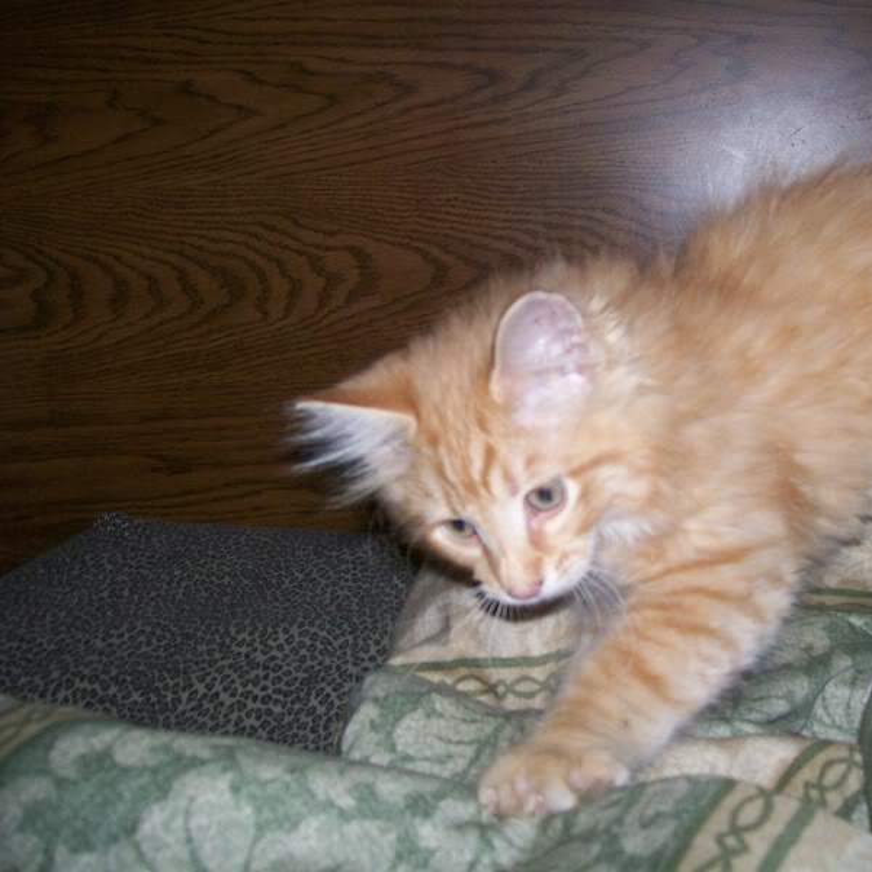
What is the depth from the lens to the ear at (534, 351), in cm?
49.0
